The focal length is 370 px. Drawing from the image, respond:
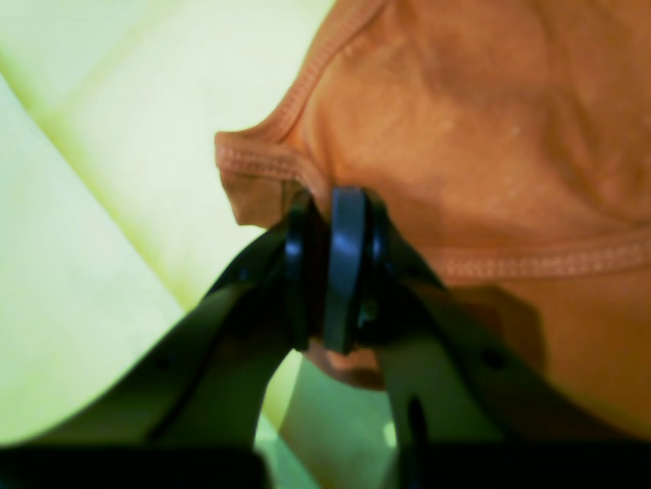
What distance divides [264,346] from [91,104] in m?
0.171

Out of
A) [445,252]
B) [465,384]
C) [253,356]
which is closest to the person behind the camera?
[465,384]

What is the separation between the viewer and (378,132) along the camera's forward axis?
0.133 m

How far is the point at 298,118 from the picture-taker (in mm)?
140

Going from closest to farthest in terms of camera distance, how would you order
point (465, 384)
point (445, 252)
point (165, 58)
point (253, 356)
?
1. point (465, 384)
2. point (253, 356)
3. point (445, 252)
4. point (165, 58)

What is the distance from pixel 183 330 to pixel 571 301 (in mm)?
109

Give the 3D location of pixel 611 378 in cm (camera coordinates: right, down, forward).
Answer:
(8.5, 4.0, 10.7)

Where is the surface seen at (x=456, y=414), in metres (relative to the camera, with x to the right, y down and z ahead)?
(0.021, 0.028, 0.060)

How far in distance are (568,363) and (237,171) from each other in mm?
127

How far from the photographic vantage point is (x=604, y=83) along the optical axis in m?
0.118

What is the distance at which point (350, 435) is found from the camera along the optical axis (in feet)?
0.402

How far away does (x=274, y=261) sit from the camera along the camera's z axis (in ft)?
0.310

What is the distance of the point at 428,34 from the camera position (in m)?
0.134

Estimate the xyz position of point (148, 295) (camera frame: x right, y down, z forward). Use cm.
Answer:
(-7.5, 2.1, 15.5)

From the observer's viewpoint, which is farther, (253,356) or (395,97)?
(395,97)

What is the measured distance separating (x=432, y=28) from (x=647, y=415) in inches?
5.61

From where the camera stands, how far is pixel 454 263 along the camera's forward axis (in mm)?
120

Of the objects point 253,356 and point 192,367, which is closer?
point 192,367

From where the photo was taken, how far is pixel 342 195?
102mm

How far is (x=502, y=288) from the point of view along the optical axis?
11.5 cm

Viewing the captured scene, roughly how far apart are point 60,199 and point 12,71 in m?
0.095

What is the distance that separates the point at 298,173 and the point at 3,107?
189 millimetres

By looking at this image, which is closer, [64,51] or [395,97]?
[395,97]
